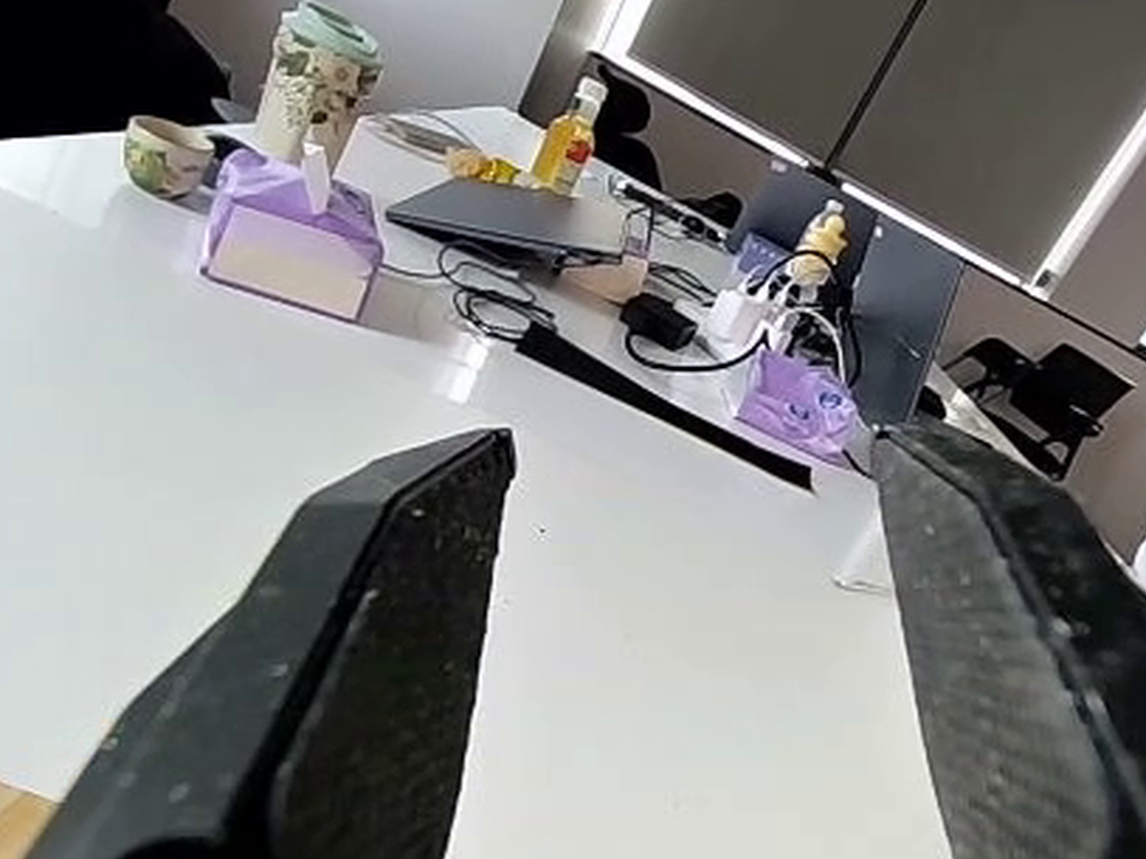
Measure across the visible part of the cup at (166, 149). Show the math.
Real size ≈ 5.3 cm
Edges: (152, 193), (175, 124)
Apparent size = √((175 − 152)² + (193 − 124)²) = 73 px
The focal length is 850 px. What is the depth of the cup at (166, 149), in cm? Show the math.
Distance = focal length × real size / apparent size = 850 × 5.3 / 73 = 61.7 cm
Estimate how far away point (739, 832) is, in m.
0.344
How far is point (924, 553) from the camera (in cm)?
8.3
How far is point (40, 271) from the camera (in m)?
0.456
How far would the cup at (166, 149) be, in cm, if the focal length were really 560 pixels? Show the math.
Distance = focal length × real size / apparent size = 560 × 5.3 / 73 = 40.7 cm
